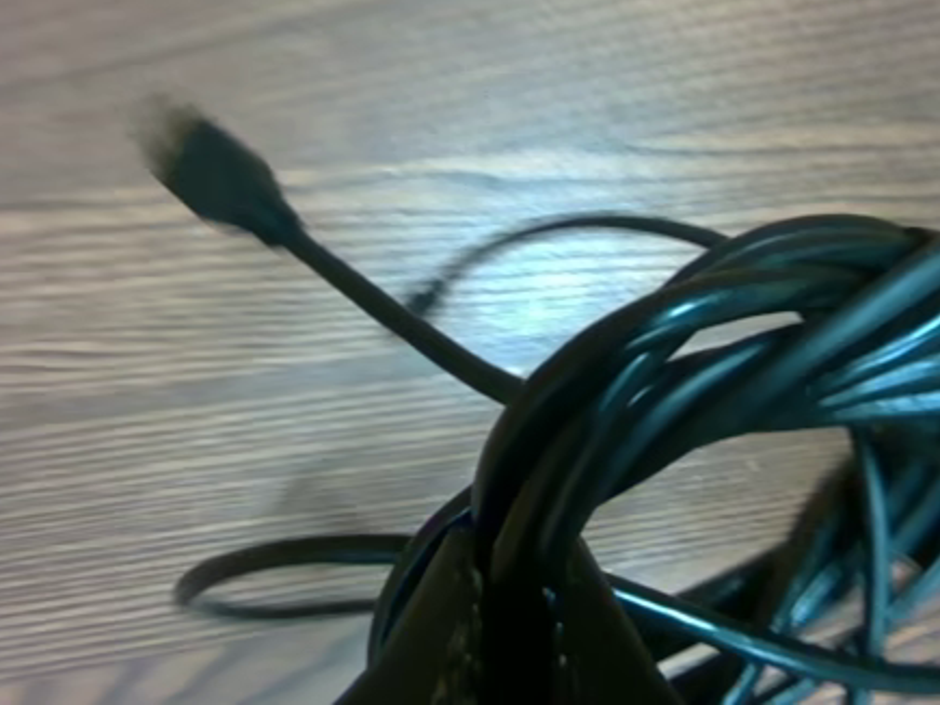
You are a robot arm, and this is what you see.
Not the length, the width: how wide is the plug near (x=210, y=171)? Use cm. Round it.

The plug near (x=210, y=171) has a width of 3 centimeters.

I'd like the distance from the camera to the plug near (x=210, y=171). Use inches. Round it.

From where the picture was taken, the plug near (x=210, y=171) is about 10 inches away.

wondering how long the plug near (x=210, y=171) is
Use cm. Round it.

The estimated length of the plug near (x=210, y=171) is 7 centimeters.

